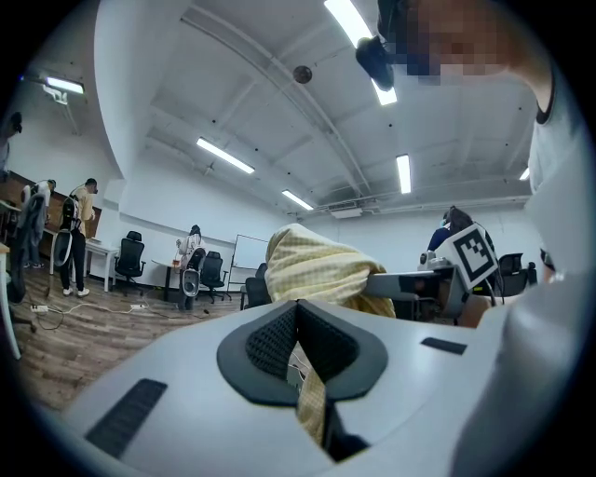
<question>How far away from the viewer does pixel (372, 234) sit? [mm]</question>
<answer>3795 mm or so.</answer>
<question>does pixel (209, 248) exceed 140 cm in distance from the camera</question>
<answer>yes</answer>
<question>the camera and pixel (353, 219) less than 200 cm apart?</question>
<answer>no</answer>
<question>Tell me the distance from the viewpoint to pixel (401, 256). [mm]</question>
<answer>Maybe 3192 mm.</answer>
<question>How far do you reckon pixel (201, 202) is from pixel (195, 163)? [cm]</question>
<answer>Close to 92.9 cm.</answer>
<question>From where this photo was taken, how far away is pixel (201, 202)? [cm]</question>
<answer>It's roughly 298.4 cm from the lens.</answer>
